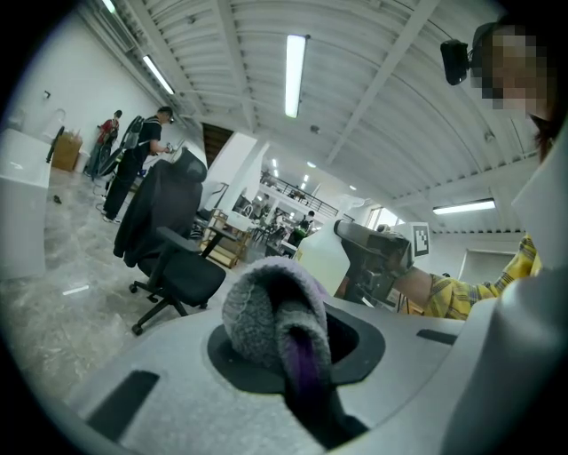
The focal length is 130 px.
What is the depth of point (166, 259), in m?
0.501
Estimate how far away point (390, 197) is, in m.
2.927
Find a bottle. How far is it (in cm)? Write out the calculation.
Location: (320, 253)
Opposite edges: (310, 235), (346, 270)
Apparent span = √((346 - 310)² + (270 - 235)²) = 50 px
Physical span ≈ 8.1 cm
Depth = focal length × physical span / apparent span = 130 × 8.1 / 50 = 21.1 cm
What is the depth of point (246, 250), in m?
2.788
